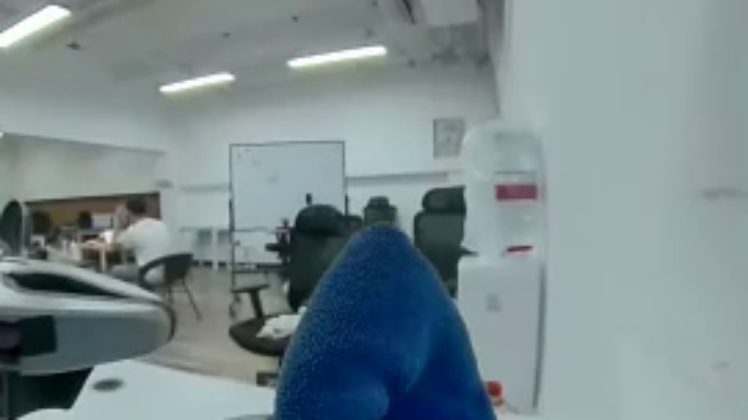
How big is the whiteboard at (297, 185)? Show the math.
True span ≈ 118.0 cm
Edge pixels: (230, 185), (343, 185)
Span in the image = 343 - 230 = 113 px
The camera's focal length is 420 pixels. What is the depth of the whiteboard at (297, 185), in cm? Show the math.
Distance = focal length × true span / span in the image = 420 × 118.0 / 113 = 438.6 cm
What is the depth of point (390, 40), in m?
4.832
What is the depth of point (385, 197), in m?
5.229
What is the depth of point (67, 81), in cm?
511.9
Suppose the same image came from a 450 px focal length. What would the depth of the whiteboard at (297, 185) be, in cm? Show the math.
Distance = focal length × true span / span in the image = 450 × 118.0 / 113 = 469.9 cm
